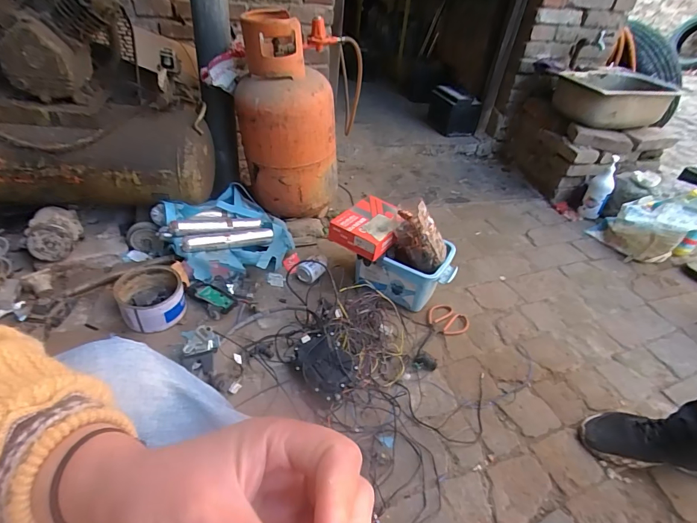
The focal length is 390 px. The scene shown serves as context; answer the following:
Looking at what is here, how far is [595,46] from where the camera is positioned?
165.4 centimetres

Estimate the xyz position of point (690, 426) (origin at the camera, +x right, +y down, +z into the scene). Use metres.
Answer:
(0.648, 0.312, 0.744)

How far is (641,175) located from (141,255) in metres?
1.798

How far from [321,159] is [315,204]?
0.153 m

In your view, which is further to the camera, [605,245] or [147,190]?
[605,245]

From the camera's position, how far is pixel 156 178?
3.586 feet

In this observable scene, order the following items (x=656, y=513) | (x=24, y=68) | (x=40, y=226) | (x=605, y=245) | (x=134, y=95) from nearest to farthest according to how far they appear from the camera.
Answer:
(x=656, y=513)
(x=24, y=68)
(x=40, y=226)
(x=134, y=95)
(x=605, y=245)

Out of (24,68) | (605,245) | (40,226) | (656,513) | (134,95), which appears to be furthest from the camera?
(605,245)

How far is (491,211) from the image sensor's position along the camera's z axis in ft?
5.285

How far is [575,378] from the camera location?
965 mm

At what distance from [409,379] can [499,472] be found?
25.2cm

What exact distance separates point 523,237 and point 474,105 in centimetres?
76.8

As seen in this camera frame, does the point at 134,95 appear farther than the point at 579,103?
No

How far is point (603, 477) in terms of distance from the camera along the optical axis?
0.784 metres

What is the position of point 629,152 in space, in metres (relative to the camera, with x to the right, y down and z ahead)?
(1.113, -0.433, 1.555)

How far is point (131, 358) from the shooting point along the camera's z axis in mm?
365

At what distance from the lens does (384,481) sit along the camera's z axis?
73.7 centimetres

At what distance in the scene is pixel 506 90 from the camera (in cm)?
180.1

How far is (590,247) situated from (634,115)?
1.890ft

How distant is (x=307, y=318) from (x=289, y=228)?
0.391m

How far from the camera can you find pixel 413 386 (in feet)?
2.966

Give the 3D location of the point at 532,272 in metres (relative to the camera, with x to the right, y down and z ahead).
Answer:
(0.608, 0.035, 1.300)

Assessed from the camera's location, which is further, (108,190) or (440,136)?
(440,136)
